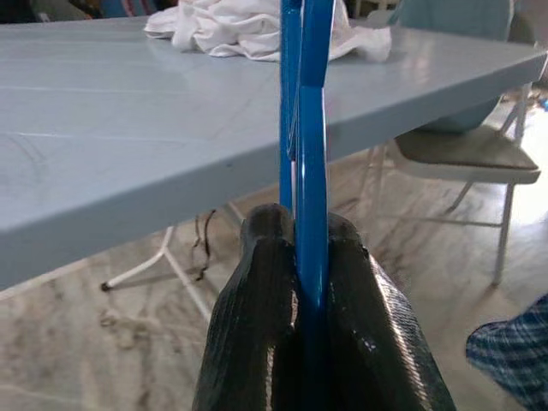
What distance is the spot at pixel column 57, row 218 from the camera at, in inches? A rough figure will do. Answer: Looks like 7 inches.
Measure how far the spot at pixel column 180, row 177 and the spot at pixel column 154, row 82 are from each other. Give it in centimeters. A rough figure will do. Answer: approx 21 centimeters
